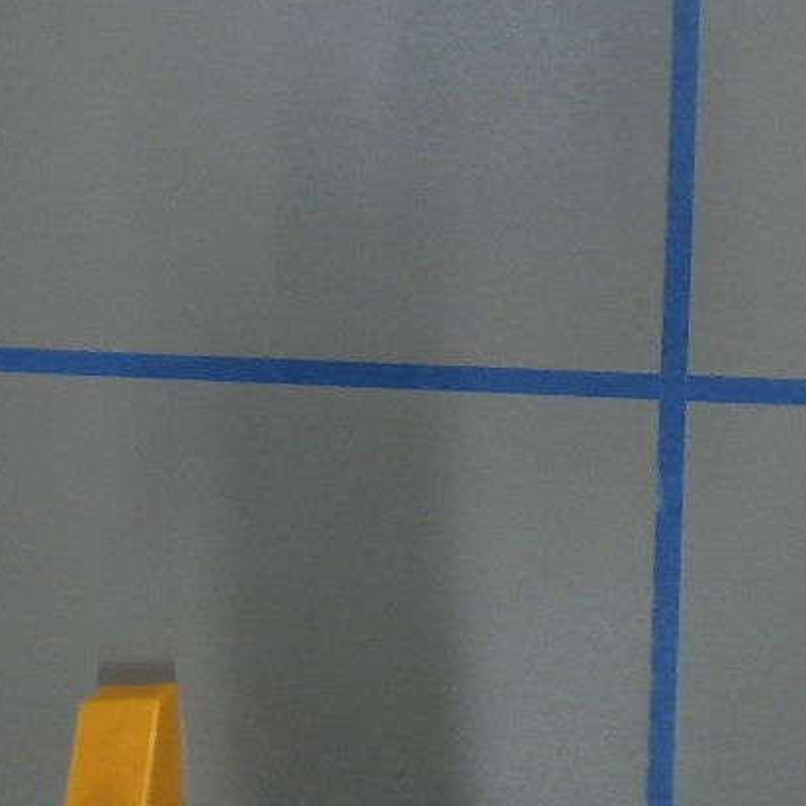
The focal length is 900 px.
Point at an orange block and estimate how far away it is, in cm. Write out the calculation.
Position in the image: (128, 738)
Endpoints: (75, 744), (180, 744)
Size in the image = 180 − 75 = 105 px
Real size ≈ 3.9 cm
Distance from the camera = focal length × real size ÷ size in the image = 900 × 3.9 ÷ 105 = 33.4 cm
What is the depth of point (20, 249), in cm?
36.9
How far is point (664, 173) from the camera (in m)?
0.348
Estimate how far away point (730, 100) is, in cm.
34.7
